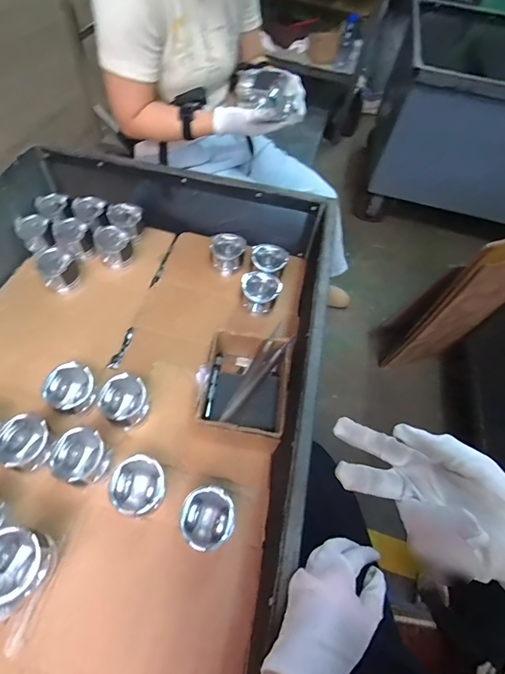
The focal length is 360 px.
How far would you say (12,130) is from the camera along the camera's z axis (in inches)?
71.82

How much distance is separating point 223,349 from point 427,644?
549 mm

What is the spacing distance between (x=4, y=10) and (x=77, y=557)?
7.324 ft

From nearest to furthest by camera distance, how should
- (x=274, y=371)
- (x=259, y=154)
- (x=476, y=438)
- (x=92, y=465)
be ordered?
(x=92, y=465) < (x=274, y=371) < (x=259, y=154) < (x=476, y=438)

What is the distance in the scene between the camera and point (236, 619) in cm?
57.0

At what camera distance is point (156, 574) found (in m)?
0.581

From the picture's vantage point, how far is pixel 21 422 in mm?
602

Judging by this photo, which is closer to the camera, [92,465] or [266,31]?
[92,465]

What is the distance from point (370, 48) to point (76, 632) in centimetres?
232.1

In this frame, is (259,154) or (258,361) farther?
(259,154)

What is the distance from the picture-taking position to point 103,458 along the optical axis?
1.971 feet

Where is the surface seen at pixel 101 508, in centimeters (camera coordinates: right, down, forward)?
(-24.9, 27.9, 59.9)

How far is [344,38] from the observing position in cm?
153.9

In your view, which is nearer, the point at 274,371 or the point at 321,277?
the point at 321,277

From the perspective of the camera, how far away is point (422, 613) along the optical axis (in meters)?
0.598

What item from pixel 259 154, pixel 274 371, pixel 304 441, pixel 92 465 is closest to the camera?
pixel 304 441

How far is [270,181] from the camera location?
3.473ft

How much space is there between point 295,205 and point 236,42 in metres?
0.383

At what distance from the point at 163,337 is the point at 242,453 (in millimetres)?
303

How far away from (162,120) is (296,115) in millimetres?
273

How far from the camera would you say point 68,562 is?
21.96 inches

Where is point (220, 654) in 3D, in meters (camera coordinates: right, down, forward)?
(-0.048, 0.450, 0.544)

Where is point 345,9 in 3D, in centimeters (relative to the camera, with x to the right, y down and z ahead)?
(42.3, -148.6, 155.2)
